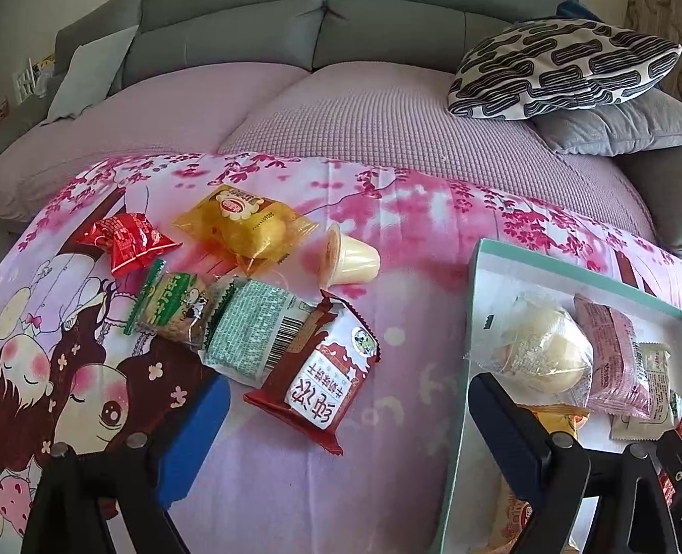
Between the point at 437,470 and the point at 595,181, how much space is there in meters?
0.460

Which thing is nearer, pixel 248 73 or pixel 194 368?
pixel 194 368

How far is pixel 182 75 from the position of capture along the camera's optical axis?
667mm

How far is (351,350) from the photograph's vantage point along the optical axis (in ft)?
0.532

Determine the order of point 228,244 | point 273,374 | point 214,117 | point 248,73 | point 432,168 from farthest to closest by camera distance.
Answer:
point 248,73 > point 214,117 > point 432,168 > point 228,244 > point 273,374

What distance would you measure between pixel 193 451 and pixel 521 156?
457 mm

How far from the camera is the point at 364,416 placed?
16.4cm

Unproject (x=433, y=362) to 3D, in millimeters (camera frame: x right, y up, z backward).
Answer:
(59, -54, -186)

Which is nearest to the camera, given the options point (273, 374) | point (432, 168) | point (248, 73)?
point (273, 374)

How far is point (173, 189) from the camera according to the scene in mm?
293

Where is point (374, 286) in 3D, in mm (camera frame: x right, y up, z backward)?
(24, -7, -223)

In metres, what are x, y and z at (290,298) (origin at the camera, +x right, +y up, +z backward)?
(-0.030, -0.013, -0.185)

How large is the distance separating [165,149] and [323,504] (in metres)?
0.502

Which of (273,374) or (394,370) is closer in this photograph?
(273,374)

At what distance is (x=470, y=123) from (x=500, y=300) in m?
0.325

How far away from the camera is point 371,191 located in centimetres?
29.0

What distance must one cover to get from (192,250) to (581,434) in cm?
33.4

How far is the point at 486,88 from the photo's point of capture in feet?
1.204

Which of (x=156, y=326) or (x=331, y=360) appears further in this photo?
(x=156, y=326)

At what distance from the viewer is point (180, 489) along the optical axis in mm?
62

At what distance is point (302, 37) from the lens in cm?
68.4

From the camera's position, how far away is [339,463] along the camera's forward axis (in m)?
0.147

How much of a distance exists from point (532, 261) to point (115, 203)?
1.374 ft
